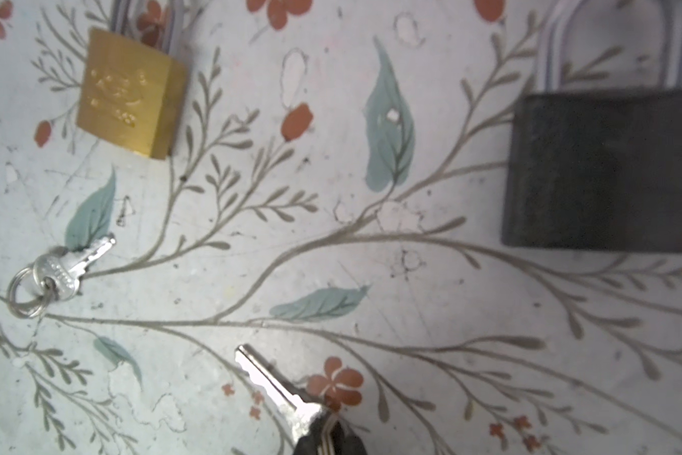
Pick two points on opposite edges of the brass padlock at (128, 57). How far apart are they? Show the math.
Actual size ≈ 2.5 cm
Opposite edges: (88, 51), (186, 67)
Size in the image = sqrt((186 - 88)^2 + (67 - 51)^2) = 99 px
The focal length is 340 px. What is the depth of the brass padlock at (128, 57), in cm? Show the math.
Depth = focal length * actual size / size in the image = 340 * 2.5 / 99 = 8.6 cm
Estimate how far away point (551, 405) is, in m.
0.08
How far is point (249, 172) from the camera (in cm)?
9.2
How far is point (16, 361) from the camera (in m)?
0.12
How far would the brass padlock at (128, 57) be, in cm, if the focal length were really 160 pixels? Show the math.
Depth = focal length * actual size / size in the image = 160 * 2.5 / 99 = 4.0 cm
